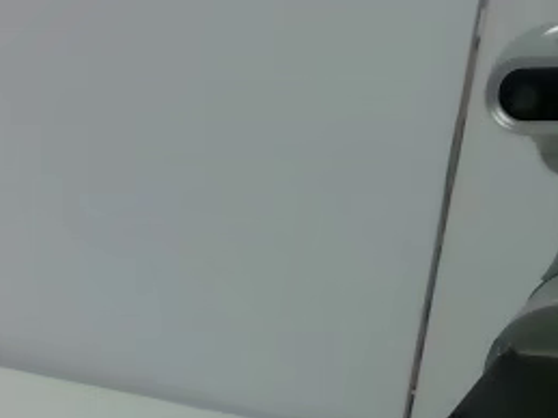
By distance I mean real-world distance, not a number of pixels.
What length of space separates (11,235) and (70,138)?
0.263ft

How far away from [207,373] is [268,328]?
0.175 ft

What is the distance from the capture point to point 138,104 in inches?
34.59

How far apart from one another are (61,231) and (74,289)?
4.1 centimetres

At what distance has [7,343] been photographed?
2.994 feet

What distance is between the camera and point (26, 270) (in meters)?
0.905

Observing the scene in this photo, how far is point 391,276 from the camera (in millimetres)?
855

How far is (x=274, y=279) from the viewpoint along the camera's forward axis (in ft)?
2.857

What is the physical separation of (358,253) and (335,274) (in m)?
0.021

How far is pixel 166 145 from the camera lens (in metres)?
0.877

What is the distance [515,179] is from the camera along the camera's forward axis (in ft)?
2.735

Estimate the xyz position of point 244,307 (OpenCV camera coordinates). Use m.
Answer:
(-0.023, 0.066, 0.877)

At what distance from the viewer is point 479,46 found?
83.1 centimetres

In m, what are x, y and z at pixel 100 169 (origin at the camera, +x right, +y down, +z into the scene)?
(-0.121, -0.027, 0.888)

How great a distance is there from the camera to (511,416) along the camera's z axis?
371mm

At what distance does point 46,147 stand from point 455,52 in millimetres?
281

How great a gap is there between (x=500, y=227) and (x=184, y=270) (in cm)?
21.2

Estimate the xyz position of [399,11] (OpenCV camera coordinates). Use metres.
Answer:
(0.076, -0.124, 0.839)
